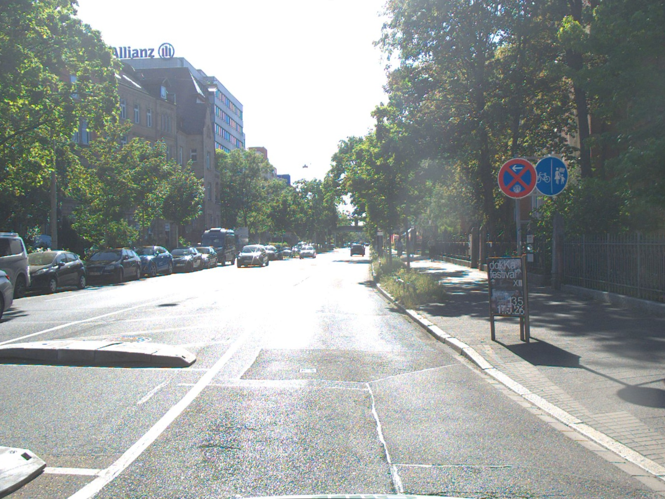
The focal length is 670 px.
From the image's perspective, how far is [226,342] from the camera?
10611 millimetres

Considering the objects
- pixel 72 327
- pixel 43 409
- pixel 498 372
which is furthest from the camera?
pixel 72 327

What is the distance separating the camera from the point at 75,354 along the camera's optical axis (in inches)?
346

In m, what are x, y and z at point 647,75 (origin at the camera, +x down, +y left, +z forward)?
(-3.20, -6.06, 12.94)

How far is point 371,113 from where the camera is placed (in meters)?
23.7

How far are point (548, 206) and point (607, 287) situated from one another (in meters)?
11.1

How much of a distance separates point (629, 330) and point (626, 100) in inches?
280

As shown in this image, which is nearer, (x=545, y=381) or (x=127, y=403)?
(x=127, y=403)

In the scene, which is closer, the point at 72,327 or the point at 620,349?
the point at 620,349

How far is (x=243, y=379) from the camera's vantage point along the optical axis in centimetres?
795

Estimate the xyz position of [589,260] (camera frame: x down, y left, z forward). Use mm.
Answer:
(245, -6173, 16174)

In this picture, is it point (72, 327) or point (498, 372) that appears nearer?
point (498, 372)

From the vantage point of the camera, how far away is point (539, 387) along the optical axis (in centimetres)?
750

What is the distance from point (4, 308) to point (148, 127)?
5653 centimetres

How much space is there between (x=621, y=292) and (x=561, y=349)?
555 centimetres

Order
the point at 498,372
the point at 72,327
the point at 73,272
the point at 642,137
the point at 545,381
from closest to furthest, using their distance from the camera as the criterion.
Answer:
the point at 545,381
the point at 498,372
the point at 72,327
the point at 642,137
the point at 73,272

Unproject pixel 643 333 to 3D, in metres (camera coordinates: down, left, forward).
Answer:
(1.20, -4.68, 10.15)

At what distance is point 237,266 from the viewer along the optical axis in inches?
1815

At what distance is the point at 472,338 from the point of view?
10767 mm

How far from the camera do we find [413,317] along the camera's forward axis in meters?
15.2

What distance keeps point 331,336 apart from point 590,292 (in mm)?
7604

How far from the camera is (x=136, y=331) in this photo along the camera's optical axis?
11.7 meters

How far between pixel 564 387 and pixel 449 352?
2.82 metres
